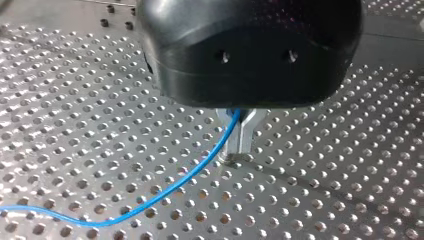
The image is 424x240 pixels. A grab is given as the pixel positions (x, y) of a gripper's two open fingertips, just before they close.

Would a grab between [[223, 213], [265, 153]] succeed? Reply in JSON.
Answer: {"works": false, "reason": "misses"}

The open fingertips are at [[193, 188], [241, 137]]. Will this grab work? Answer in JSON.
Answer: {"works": true}

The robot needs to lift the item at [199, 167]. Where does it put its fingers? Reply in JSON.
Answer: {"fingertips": [[158, 184], [163, 218]]}

